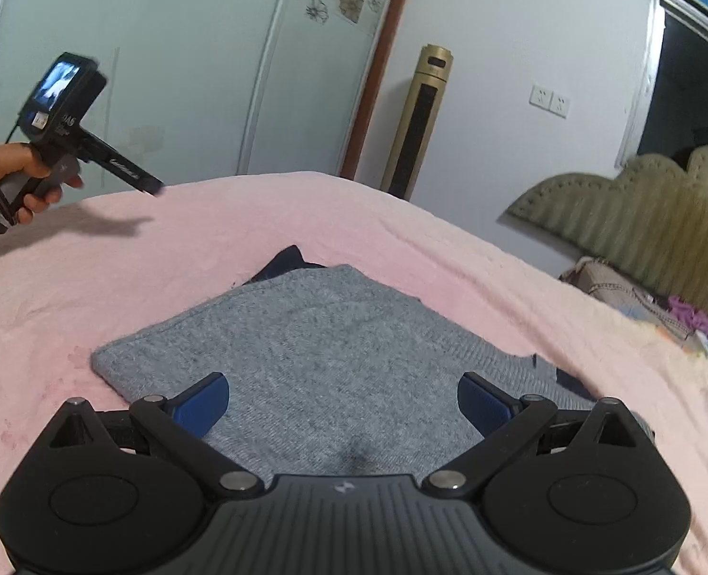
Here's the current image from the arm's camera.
Question: The tufted olive headboard near column 633, row 207 and the bed near column 395, row 231: which of them is farther from the lens?
[A] the bed
[B] the tufted olive headboard
Answer: B

Question: How far back from the lens is the spot at pixel column 180, row 74?
[A] 65.2 cm
[B] 37.2 cm
[C] 114.3 cm
Answer: A

Question: What's the depth to the tall gold tower fan near column 419, row 117?
[A] 234.5 cm
[B] 127.5 cm
Answer: B

Question: In this image, is the spot at pixel column 150, row 378 over 40 cm away from the camera?
[A] No
[B] Yes
Answer: A

Question: The spot at pixel column 248, row 49: less than 50 cm from camera?
[A] No
[B] Yes
Answer: A

Question: how far away is the spot at pixel column 376, row 2 from the camera in this shot
[A] 228.0 cm
[B] 122.3 cm
Answer: B

